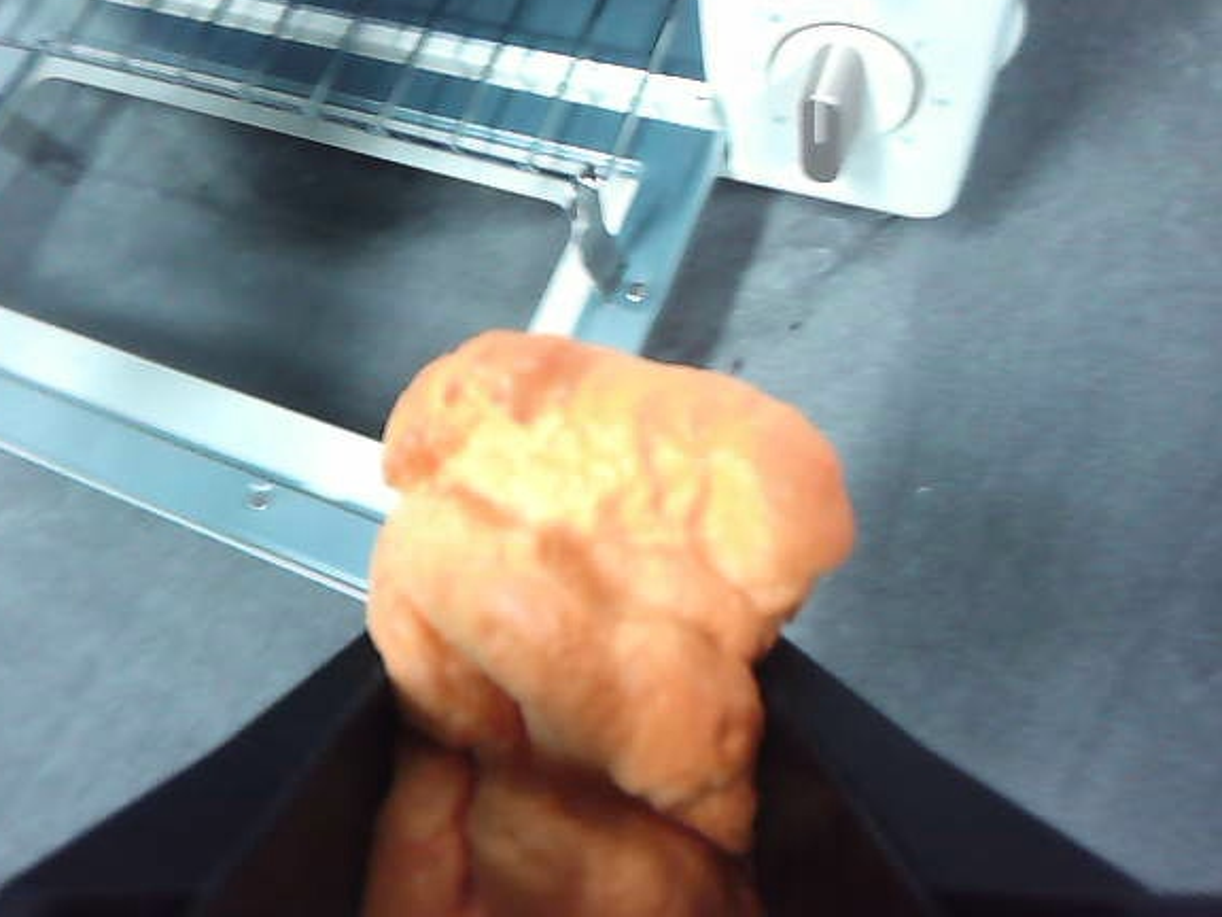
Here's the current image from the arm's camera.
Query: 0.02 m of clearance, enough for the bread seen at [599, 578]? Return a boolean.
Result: False
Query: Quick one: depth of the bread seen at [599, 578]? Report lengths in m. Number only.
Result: 0.097
